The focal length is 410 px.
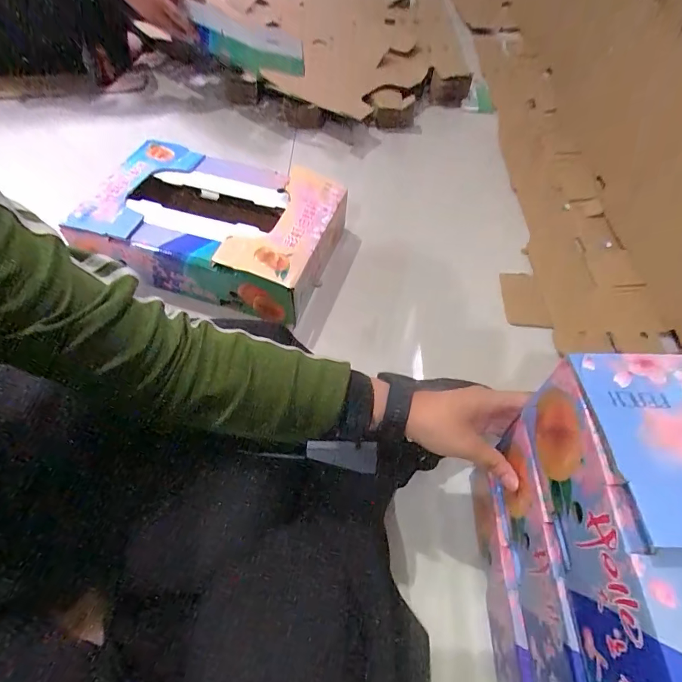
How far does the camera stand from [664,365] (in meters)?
0.289

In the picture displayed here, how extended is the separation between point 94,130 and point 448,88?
1.133 m

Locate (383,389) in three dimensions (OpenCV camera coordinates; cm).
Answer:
(4.2, 4.8, 41.1)

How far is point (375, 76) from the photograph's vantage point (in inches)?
44.66

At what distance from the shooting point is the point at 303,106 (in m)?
0.881

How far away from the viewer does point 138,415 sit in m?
0.347

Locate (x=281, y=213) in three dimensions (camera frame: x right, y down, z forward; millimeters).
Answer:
(-95, -203, 659)

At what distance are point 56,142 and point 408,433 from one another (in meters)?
1.580

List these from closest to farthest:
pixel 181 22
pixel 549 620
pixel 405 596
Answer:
pixel 549 620 < pixel 405 596 < pixel 181 22

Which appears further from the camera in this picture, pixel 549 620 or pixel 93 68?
pixel 93 68

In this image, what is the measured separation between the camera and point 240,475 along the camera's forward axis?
14.86 inches

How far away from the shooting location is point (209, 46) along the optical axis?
89.2 centimetres

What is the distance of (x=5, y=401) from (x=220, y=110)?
871 millimetres

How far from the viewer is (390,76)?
1077 mm

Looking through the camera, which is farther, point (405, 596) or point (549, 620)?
point (405, 596)

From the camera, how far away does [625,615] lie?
229 millimetres

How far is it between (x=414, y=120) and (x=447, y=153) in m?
0.108

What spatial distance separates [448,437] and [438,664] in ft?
0.819

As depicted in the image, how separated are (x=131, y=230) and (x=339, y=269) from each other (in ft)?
1.268

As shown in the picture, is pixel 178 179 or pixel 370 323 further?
pixel 370 323

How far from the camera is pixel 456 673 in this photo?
426mm

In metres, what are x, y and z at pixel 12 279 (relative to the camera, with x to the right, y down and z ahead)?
(-0.209, -0.039, 0.264)

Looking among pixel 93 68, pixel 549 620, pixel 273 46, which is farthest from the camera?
pixel 93 68
